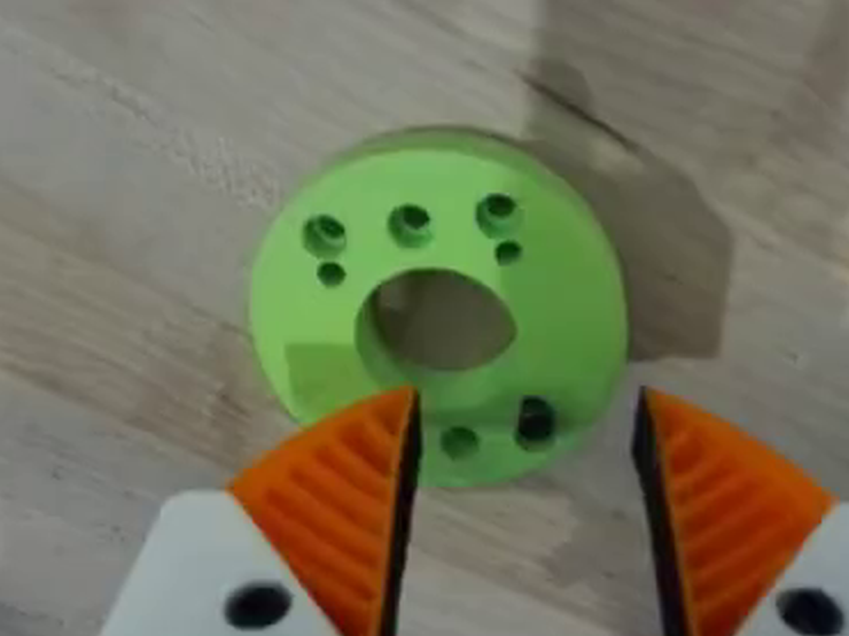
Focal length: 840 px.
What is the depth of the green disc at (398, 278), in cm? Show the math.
True size ≈ 8.7 cm
Opposite edges: (278, 218), (614, 387)
Size in pixels = √((614 − 278)² + (387 − 218)²) = 376 px
Depth = focal length × true size / size in pixels = 840 × 8.7 / 376 = 19.4 cm
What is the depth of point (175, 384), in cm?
23.0
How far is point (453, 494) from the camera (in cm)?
24.7
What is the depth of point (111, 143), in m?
0.195
